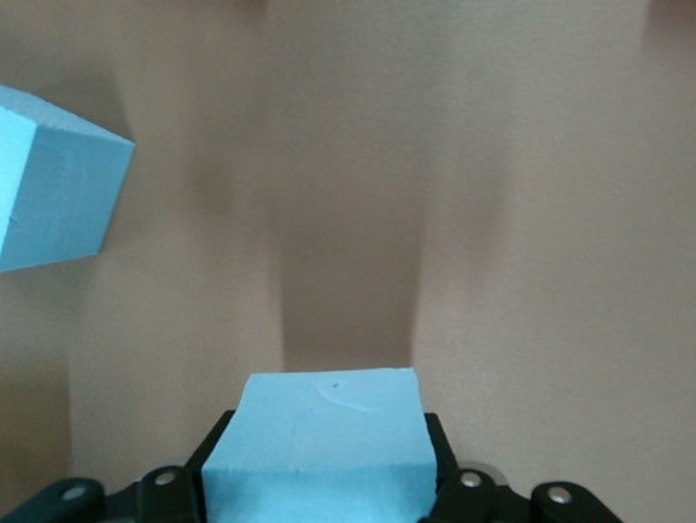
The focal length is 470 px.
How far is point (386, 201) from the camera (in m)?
0.215
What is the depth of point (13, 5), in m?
0.222
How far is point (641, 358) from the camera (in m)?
0.213
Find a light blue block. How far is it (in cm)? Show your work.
Position in the image: (320, 471)
Opposite edges: (206, 463), (436, 463)
Span in the image = 436 - 206 = 230 px
True span ≈ 5.9 cm
Distance = focal length * true span / span in the image = 470 * 5.9 / 230 = 12.1 cm
